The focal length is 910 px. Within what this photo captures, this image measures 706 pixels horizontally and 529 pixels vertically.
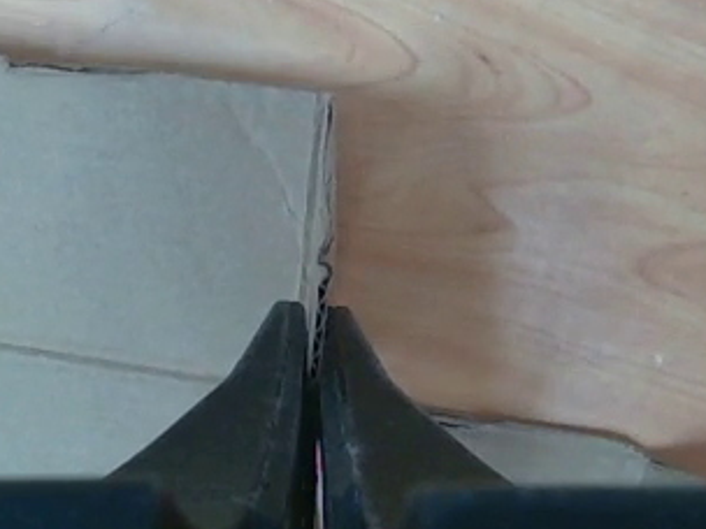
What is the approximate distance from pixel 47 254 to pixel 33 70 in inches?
1.41

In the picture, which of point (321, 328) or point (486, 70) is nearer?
point (321, 328)

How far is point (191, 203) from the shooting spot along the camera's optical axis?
17.2cm

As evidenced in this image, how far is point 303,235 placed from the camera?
17.2cm

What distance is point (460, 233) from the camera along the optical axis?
17.1cm

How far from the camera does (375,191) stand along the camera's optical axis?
17.1cm

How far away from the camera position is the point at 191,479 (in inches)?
3.15

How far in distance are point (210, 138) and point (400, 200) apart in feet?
0.124

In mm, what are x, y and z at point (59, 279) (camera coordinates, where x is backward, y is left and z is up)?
(-177, 58, -3)

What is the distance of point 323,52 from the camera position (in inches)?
6.52

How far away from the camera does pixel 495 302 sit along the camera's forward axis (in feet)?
0.570

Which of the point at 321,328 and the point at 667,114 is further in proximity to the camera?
the point at 667,114

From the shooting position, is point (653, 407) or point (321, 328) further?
point (653, 407)

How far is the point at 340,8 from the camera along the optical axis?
164 millimetres

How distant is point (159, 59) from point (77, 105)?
18 mm

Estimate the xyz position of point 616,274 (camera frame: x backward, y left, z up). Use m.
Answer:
(-0.171, -0.049, -0.002)

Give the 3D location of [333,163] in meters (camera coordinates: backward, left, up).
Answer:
(-0.170, 0.004, 0.019)

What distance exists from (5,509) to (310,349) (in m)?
0.090

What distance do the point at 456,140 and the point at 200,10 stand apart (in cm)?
5.4

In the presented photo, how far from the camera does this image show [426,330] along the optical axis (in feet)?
0.577

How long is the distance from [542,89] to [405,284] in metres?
0.044
